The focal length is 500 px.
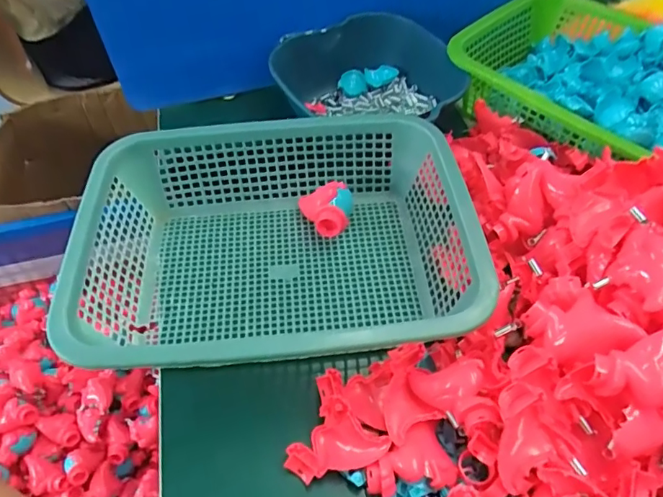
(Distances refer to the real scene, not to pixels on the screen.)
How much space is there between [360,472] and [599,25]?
0.678m

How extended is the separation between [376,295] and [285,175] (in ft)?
0.565

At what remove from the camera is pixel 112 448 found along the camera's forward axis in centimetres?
85.2

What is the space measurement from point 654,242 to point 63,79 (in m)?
1.333

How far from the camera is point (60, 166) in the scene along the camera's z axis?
1271 millimetres

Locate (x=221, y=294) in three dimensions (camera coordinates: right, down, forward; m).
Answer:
(-0.112, 0.047, 0.504)

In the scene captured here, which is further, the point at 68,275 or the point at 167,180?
the point at 167,180

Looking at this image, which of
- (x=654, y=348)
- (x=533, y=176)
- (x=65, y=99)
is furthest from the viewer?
(x=65, y=99)

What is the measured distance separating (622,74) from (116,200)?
618 mm

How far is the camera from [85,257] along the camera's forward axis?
429 millimetres

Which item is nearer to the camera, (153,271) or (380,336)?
(380,336)

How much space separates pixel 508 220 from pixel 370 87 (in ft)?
1.007

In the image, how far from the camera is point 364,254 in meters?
0.528

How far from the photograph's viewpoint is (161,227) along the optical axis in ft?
1.801

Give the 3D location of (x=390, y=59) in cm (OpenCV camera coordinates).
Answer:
(8.1, -26.1, 68.5)

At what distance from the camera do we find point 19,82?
1.104m

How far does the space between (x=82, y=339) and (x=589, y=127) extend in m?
0.539

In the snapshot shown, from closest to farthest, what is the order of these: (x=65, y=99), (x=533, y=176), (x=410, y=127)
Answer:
(x=533, y=176) → (x=410, y=127) → (x=65, y=99)

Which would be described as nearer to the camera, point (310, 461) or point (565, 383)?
point (565, 383)

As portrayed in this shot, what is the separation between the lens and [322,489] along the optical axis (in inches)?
15.32

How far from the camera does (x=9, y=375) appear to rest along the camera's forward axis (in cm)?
86.7

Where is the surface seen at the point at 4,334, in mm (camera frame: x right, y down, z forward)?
(-623, 164, 946)

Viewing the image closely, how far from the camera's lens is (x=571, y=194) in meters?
0.444
